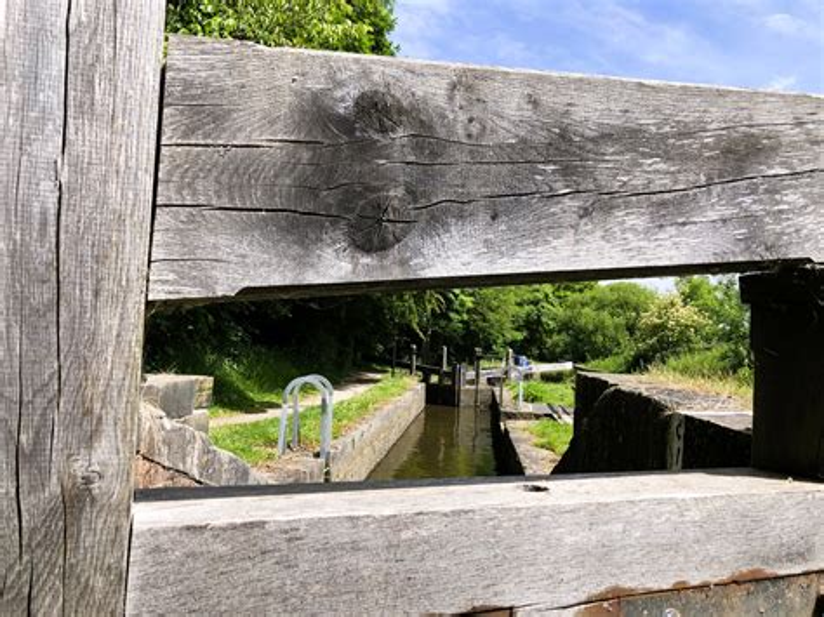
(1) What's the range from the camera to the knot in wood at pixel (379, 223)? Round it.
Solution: Approximately 155 cm.
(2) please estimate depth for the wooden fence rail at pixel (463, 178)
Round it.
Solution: Approximately 156 cm.
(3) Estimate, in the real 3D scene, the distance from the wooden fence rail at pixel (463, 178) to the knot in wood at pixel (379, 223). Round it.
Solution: Approximately 12 cm.
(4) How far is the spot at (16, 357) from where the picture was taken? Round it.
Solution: Approximately 150 cm.
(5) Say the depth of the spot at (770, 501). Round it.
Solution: Approximately 162 cm.
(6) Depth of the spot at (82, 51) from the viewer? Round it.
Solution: Approximately 151 cm.
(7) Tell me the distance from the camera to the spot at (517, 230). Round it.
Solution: Approximately 157 cm.
